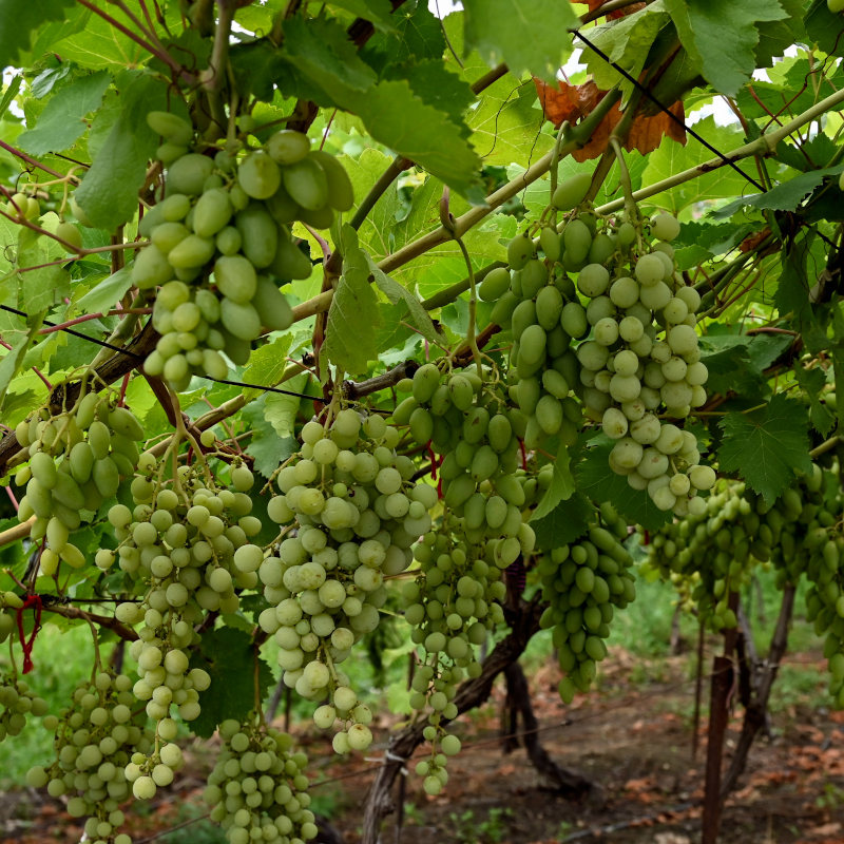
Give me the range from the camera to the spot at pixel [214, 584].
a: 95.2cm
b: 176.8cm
a: 95.2cm
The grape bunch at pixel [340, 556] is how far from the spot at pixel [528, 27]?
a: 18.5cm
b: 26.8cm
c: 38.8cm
c: 38.8cm
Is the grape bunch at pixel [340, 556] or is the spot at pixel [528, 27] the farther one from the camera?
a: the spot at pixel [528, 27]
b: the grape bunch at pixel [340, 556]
b: the grape bunch at pixel [340, 556]
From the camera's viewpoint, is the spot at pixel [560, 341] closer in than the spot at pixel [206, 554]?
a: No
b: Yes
b: Yes
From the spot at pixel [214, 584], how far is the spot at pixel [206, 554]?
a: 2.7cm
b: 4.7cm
a: 2.7cm
